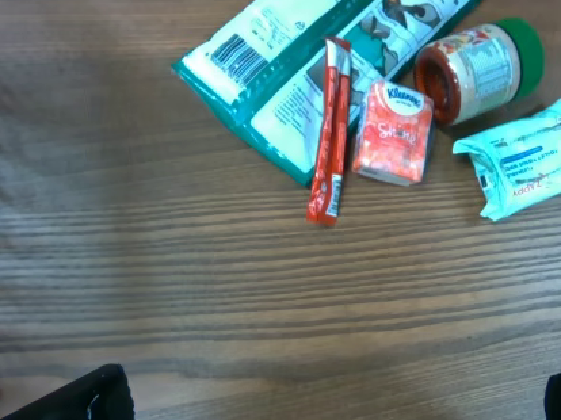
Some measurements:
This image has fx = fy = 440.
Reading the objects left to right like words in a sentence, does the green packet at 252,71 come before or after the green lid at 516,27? before
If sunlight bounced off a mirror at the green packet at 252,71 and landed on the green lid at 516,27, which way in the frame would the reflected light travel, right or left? right
